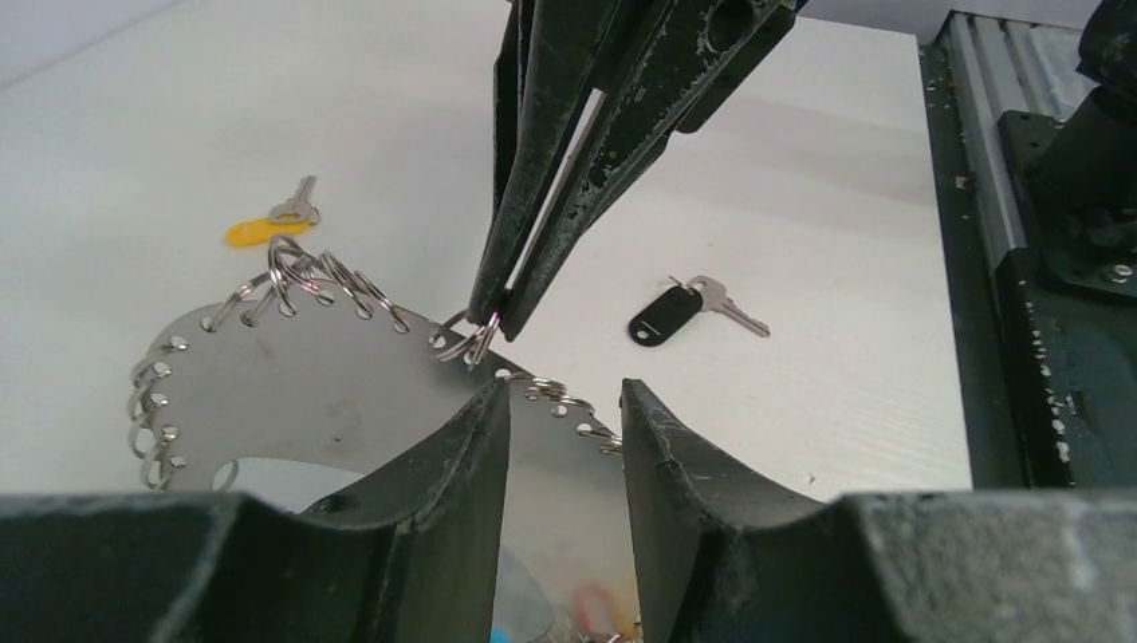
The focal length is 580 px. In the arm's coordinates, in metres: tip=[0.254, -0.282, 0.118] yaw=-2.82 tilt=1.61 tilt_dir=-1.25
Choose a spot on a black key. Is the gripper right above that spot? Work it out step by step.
Black key: at (664, 315)
Going straight down, the gripper lands at: (565, 550)
Offset right in the image ≈ 0.052 m
Offset up in the image ≈ 0.123 m
Image right, in the arm's axes = (cos(yaw), sin(yaw)) = (cos(-2.82), sin(-2.82)) = (-0.949, -0.316)
Image up, in the arm's axes = (-sin(yaw), cos(yaw)) = (0.316, -0.949)
Move = offset right · image right + offset up · image up = 0.052 · (-0.949, -0.316) + 0.123 · (0.316, -0.949) = (-0.010, -0.133) m
New position = tip + move = (0.254, -0.282) + (-0.010, -0.133) = (0.244, -0.415) m
Length of the move = √((-0.010)² + (-0.133)²) = 0.133 m
Lined up (within 0.02 m)? 0.133 ≥ 0.02, so no
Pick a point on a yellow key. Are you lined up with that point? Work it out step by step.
Yellow key: at (255, 232)
Going straight down, the gripper lands at: (565, 550)
Offset right in the image ≈ -0.186 m
Offset up in the image ≈ 0.184 m
Image right, in the arm's axes = (cos(yaw), sin(yaw)) = (cos(-2.82), sin(-2.82)) = (-0.949, -0.316)
Image up, in the arm's axes = (-sin(yaw), cos(yaw)) = (0.316, -0.949)
Move = offset right · image right + offset up · image up = -0.186 · (-0.949, -0.316) + 0.184 · (0.316, -0.949) = (0.235, -0.116) m
New position = tip + move = (0.254, -0.282) + (0.235, -0.116) = (0.489, -0.398) m
Length of the move = √(0.235² + (-0.116)²) = 0.262 m
Lined up (within 0.02 m)? 0.262 ≥ 0.02, so no
